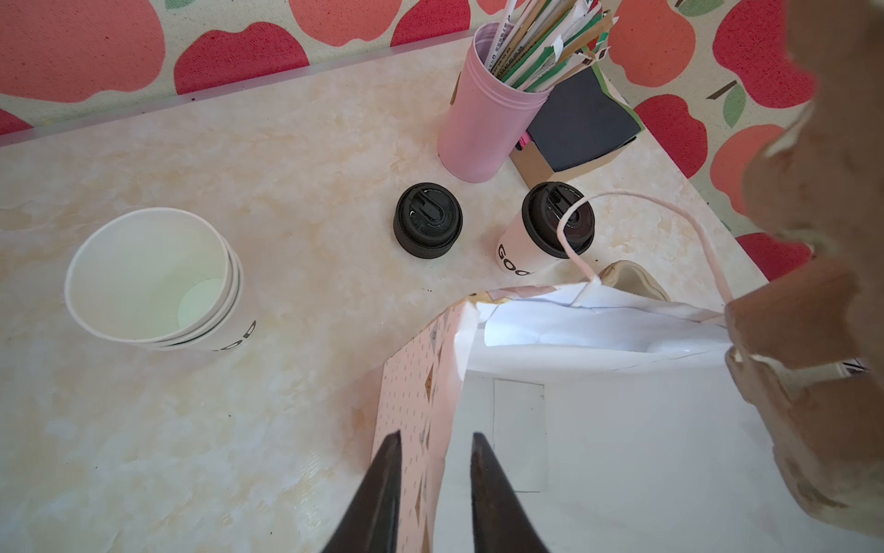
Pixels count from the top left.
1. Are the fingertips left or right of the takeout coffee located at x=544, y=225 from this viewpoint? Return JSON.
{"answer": "left"}
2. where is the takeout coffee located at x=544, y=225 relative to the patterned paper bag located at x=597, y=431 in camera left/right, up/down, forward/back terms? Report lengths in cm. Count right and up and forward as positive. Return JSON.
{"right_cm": -3.6, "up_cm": 18.9, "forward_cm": 4.0}
